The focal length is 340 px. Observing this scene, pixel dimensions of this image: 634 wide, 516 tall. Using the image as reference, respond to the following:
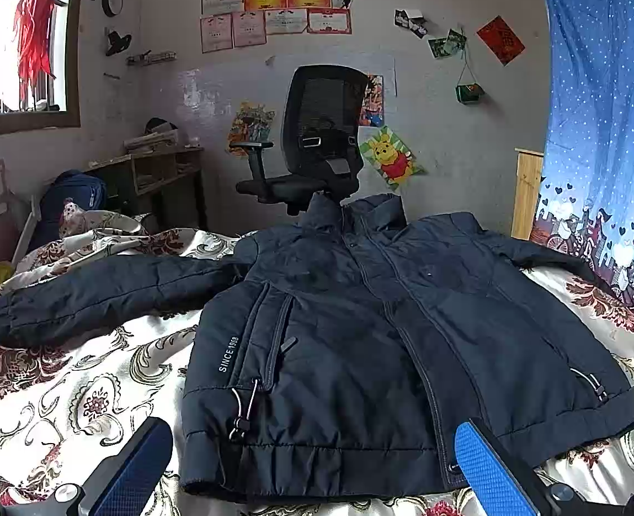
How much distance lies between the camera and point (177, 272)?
527 millimetres

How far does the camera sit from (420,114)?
2141 mm

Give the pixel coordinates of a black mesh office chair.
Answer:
(314, 143)

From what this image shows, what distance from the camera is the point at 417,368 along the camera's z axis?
299 mm

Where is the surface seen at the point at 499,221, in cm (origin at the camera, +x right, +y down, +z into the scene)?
(143.5, -34.2, 241.8)

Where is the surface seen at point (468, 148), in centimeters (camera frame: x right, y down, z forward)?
(108.4, -84.3, 222.8)

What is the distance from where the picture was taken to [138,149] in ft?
5.591

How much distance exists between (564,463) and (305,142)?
1.321 meters

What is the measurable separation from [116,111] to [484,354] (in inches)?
81.32

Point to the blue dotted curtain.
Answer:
(612, 149)

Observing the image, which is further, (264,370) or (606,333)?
(606,333)

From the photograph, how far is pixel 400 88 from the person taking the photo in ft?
6.811

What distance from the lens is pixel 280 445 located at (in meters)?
0.220

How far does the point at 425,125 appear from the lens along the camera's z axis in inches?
85.40

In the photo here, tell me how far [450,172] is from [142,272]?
226.0 cm

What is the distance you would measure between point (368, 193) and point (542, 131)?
5.223ft

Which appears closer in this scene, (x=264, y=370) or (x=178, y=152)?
(x=264, y=370)

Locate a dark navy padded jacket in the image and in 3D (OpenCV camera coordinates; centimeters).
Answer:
[347, 353], at (2.9, 8.9, 30.6)

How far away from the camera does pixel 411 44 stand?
1970 millimetres

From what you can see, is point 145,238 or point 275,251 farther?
point 145,238
